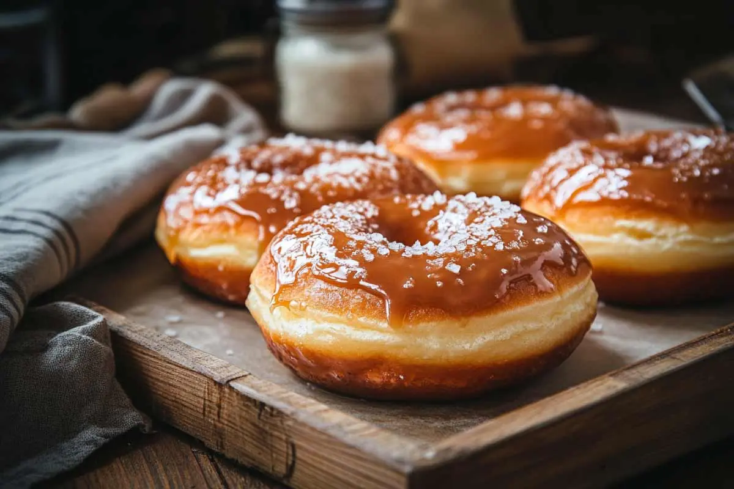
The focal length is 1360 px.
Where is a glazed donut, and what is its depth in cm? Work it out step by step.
Location: (421, 294)
Edge pixels: (247, 301), (594, 291)
Span in pixels = √((594 - 247)² + (301 - 291)²) = 347 px
Actual span ≈ 9.4 cm
Depth = focal length · actual span / span in pixels = 1360 · 9.4 / 347 = 36.8 cm
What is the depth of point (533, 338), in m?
0.367
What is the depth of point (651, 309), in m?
0.430
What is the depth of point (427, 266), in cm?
36.5
